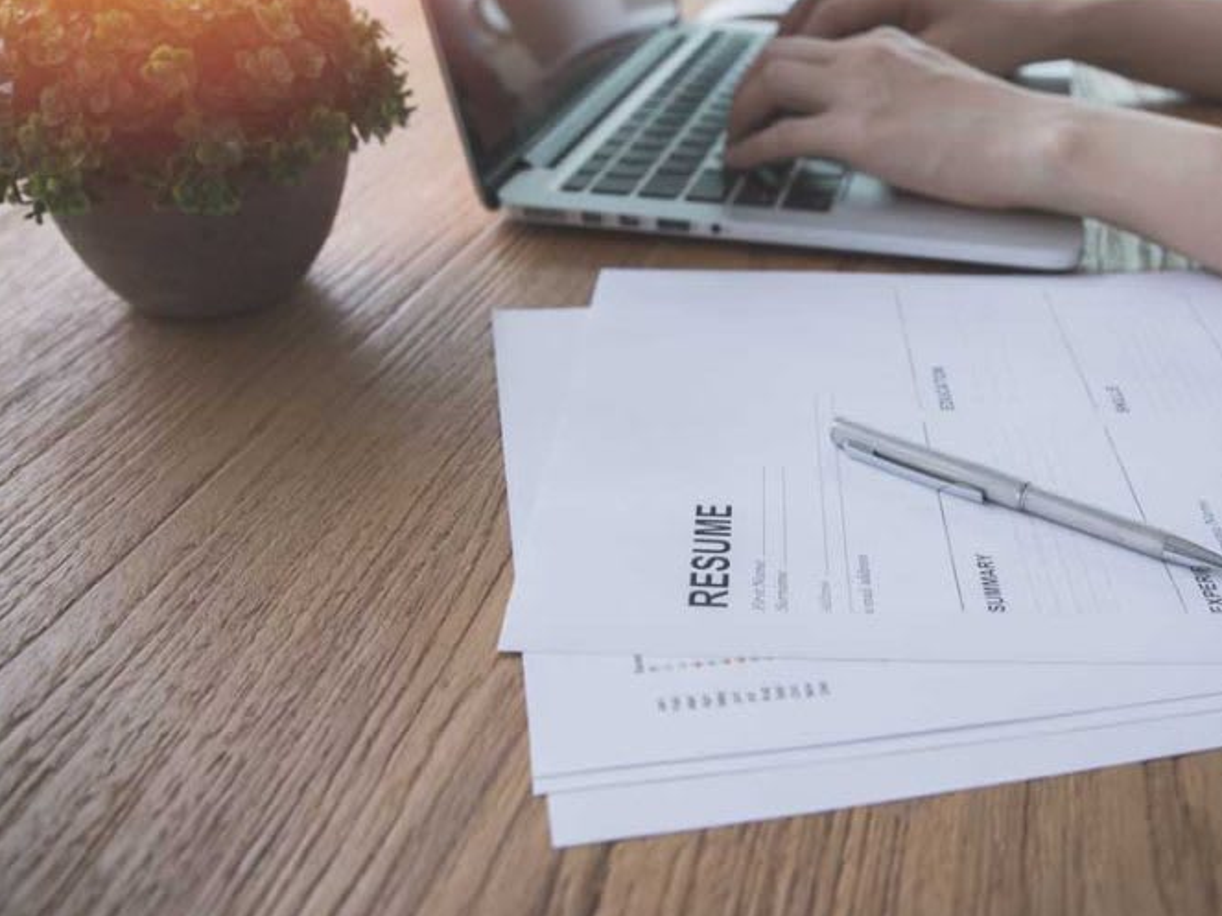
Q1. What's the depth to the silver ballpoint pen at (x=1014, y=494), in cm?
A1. 44.8 centimeters

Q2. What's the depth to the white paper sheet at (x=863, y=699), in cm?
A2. 38.5 centimeters

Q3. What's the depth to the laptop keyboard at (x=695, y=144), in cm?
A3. 69.2 centimeters

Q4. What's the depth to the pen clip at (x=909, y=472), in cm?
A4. 46.1 centimeters

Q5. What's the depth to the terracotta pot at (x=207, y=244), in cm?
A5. 52.2 centimeters

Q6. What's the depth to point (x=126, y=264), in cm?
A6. 52.0 centimeters

